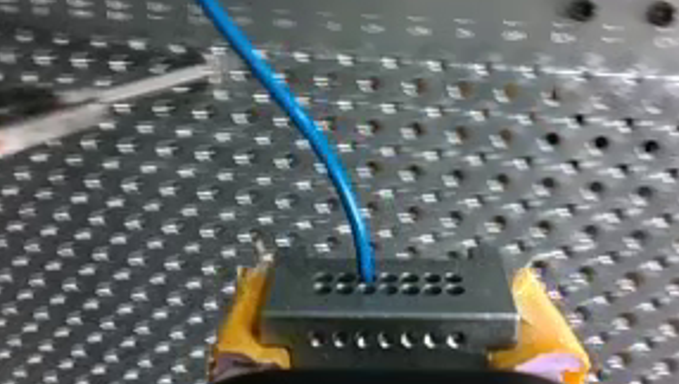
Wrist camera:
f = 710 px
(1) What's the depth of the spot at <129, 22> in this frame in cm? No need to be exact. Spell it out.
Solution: thirty-four centimetres
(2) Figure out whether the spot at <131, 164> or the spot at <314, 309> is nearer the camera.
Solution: the spot at <314, 309>
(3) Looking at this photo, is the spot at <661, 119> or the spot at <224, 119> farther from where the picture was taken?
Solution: the spot at <224, 119>
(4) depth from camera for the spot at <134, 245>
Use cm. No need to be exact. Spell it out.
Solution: thirty-eight centimetres
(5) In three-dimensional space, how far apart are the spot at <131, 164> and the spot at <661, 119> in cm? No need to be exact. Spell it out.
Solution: twenty-five centimetres
